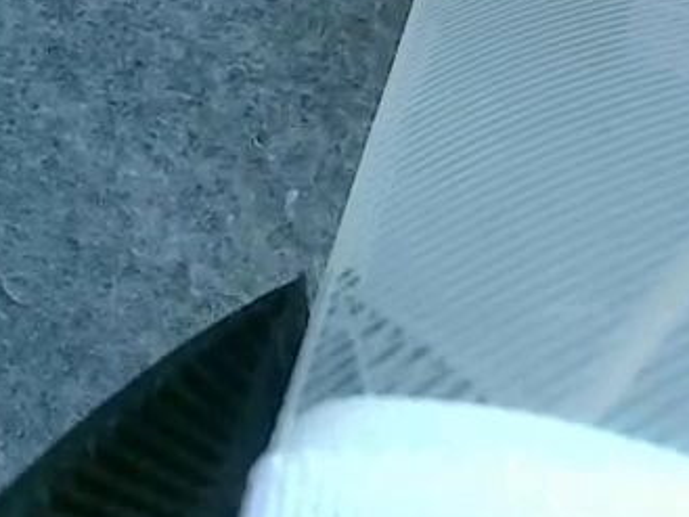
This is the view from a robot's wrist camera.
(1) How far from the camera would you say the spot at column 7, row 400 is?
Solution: 10.6 in
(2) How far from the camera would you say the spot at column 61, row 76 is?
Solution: 9.8 in
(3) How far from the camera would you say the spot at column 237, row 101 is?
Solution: 9.9 in
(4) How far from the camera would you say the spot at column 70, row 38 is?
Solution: 9.7 in
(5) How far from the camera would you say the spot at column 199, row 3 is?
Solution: 9.7 in
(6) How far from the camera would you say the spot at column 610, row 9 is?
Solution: 9.6 in
